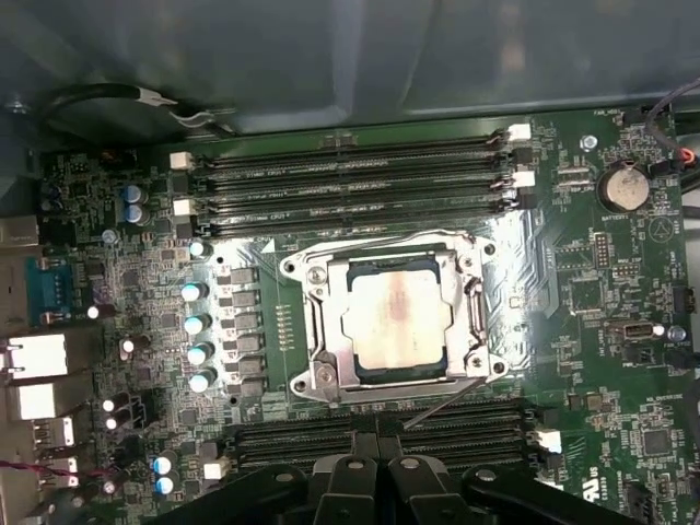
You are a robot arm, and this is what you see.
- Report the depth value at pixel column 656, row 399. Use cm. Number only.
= 21.0
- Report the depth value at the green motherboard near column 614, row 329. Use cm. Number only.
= 20.5
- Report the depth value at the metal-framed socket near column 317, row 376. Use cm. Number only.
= 20.1
